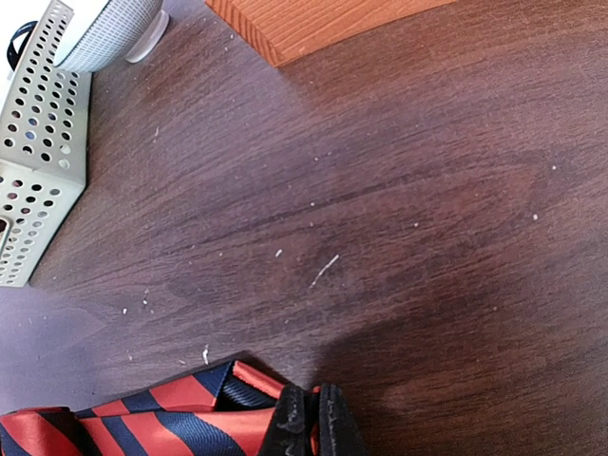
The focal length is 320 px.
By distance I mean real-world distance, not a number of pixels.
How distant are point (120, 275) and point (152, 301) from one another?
3.6 centimetres

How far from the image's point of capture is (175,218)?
14.4 centimetres

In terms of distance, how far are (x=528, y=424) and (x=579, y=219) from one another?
2.40 inches

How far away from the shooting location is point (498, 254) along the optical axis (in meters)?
0.08

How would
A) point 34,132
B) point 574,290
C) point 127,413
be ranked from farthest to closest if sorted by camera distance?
point 34,132 > point 127,413 > point 574,290

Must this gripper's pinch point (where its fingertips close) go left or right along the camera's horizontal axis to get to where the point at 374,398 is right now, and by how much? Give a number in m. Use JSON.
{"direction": "right", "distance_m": 0.019}

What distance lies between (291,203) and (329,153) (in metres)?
0.02

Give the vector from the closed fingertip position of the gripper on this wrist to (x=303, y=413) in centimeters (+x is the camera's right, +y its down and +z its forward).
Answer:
(-0.3, -0.7, -1.9)

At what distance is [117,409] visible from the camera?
0.14 meters

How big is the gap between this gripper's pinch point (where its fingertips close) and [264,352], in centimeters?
2.6

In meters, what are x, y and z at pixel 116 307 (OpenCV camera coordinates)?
(-0.110, 0.047, 0.159)

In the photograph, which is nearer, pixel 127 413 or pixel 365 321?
pixel 365 321

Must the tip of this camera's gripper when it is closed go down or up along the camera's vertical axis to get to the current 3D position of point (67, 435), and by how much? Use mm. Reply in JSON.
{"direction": "down", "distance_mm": 78}

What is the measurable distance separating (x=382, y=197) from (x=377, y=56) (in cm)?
5.7

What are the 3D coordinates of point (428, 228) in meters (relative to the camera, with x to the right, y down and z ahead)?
(0.036, 0.001, 0.092)

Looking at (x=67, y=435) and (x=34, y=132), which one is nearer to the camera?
(x=67, y=435)

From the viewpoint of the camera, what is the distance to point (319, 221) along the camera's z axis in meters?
0.11

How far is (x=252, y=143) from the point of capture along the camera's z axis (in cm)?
13.0

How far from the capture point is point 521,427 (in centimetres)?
6.6

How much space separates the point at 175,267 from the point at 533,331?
14.1 cm

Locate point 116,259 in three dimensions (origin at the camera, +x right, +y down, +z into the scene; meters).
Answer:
(-0.112, 0.020, 0.165)

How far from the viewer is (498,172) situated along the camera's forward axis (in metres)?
0.08

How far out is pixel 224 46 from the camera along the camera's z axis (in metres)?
0.15

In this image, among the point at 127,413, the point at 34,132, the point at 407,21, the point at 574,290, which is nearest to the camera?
the point at 574,290

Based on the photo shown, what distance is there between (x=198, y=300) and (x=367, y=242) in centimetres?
7.6

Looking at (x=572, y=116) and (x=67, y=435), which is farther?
(x=67, y=435)

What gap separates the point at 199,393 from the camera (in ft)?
0.38
